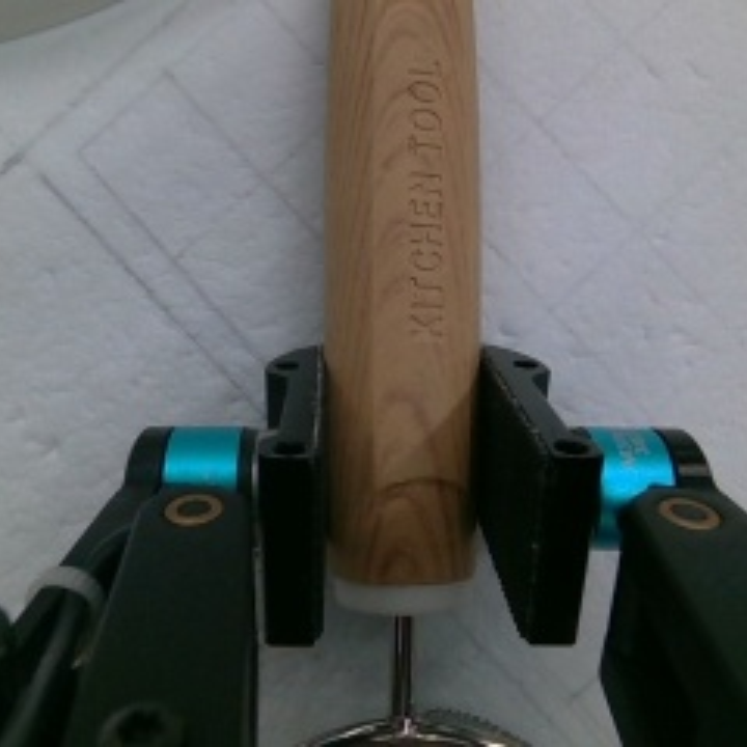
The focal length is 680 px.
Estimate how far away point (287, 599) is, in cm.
7.3
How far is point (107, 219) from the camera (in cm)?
11.1
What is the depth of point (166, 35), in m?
0.112
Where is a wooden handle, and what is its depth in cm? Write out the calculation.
Position in the image: (403, 104)
Edge pixels: (328, 294), (477, 294)
Apparent size = 477 - 328 = 149 px
True size: about 1.9 cm
Distance = focal length * true size / apparent size = 680 * 1.9 / 149 = 8.7 cm
